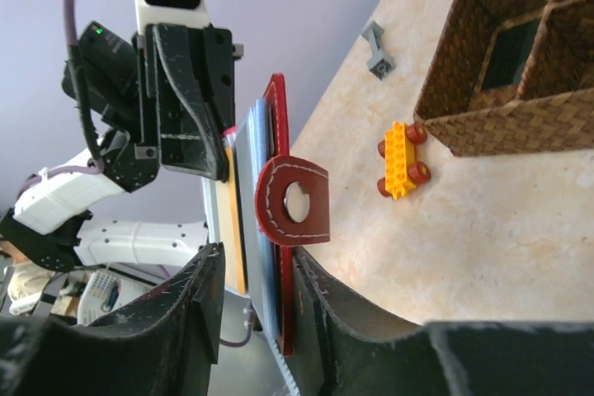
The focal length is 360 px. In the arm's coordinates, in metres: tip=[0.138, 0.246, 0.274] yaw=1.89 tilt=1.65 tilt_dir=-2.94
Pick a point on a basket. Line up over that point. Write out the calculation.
Basket: at (539, 111)
Spot straight below the gripper: (553, 392)
Offset right in the picture ~ 0.119 m, after correcting for the viewing angle (in raw pixels, the point is left of the landing spot)
Offset up in the picture ~ 0.159 m
Picture right, in the arm's axes = (cos(yaw), sin(yaw)) = (cos(1.89), sin(1.89)) = (-0.314, 0.949)
Picture up, in the arm's axes = (-sin(yaw), cos(yaw)) = (-0.949, -0.314)
Move = offset right * picture right + offset up * picture up = 0.119 * (-0.314, 0.949) + 0.159 * (-0.949, -0.314) = (-0.188, 0.063) m
Goal = tip + move = (0.138, 0.246) + (-0.188, 0.063) = (-0.050, 0.309) m
Distance to move = sqrt((-0.188)**2 + 0.063**2) = 0.198 m
Lined up before the move (within 0.02 m)? 0.198 >= 0.02, so no
